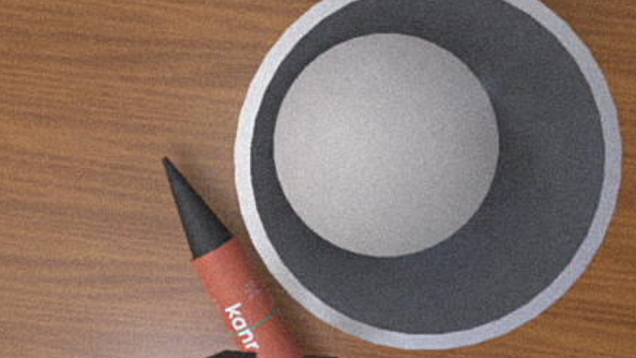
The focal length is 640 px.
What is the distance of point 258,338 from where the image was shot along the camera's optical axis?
7.43 inches

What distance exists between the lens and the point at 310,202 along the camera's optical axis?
197 millimetres

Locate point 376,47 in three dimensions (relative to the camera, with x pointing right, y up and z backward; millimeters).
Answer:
(18, 40, -193)

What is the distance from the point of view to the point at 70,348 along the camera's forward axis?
0.21 metres

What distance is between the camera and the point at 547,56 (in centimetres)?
13.3

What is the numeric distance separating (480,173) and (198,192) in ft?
0.29

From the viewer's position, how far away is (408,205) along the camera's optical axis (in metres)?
0.20

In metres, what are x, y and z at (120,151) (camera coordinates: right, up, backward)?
(-0.063, 0.009, -0.200)

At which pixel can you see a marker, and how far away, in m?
[240,298], 0.188 m

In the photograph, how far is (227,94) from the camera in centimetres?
19.8

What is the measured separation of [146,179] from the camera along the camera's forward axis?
0.20 m

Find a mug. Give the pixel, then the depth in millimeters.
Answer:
(427,149), 196 millimeters

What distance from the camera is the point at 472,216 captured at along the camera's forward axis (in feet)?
0.64
